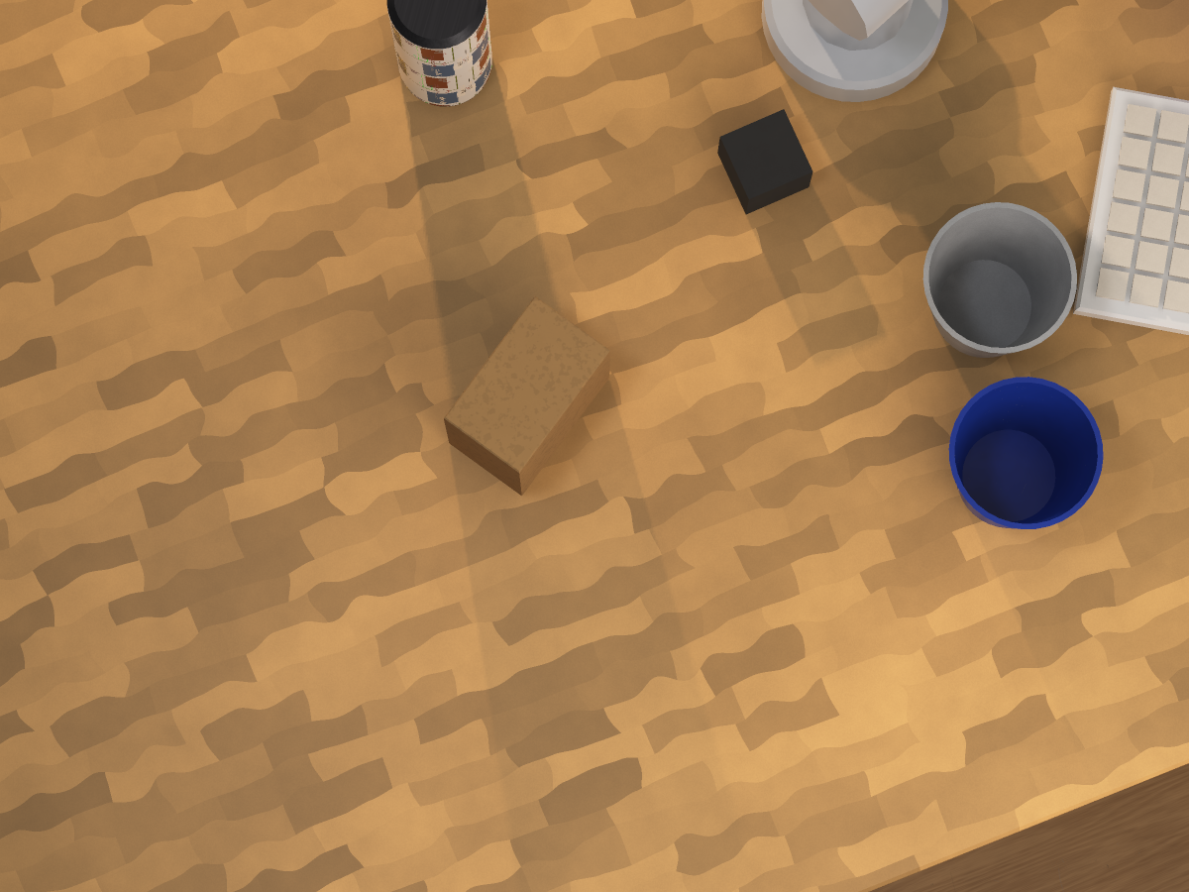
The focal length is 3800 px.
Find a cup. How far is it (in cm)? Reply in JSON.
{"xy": [1025, 453], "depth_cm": 210.6}
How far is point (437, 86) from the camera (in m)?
2.091
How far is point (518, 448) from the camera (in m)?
2.021
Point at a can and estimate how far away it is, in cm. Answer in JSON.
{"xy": [442, 48], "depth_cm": 201.1}
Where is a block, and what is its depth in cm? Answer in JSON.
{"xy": [765, 162], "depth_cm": 209.6}
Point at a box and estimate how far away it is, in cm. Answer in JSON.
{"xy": [528, 395], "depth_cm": 202.6}
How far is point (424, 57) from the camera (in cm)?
203.4
